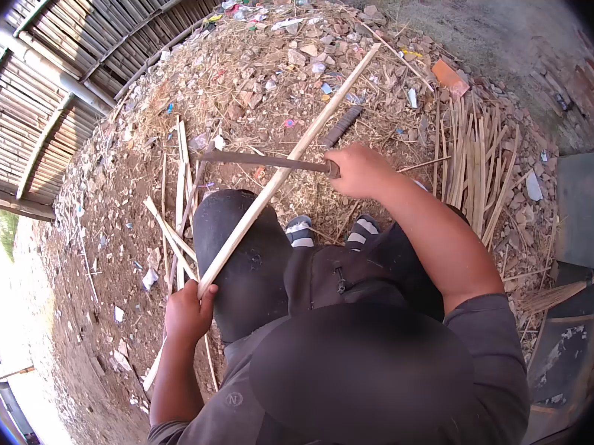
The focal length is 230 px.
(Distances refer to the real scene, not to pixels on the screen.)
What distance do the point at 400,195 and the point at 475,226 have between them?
1.992ft

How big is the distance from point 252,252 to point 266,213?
0.258 feet

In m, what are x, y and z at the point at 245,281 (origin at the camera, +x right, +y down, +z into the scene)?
(-0.091, 0.106, 0.390)

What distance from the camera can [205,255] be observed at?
0.397 metres

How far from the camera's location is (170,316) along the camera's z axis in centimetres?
33.6

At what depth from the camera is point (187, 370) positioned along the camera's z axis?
305 millimetres

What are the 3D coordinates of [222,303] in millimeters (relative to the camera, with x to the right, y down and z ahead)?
(-144, 158, 409)

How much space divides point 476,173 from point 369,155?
65.6 centimetres

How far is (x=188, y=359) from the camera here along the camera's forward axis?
0.313 metres

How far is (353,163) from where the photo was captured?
0.347 meters

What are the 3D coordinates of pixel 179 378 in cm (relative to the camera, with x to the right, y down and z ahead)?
(-20.1, 27.2, 28.8)

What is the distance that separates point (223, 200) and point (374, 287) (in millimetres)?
296

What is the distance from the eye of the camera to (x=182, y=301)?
33.7 cm

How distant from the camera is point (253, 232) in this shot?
0.405 m

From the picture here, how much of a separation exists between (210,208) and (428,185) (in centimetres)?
77.3

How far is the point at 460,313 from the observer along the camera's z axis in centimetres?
22.6

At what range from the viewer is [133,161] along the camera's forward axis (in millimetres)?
975
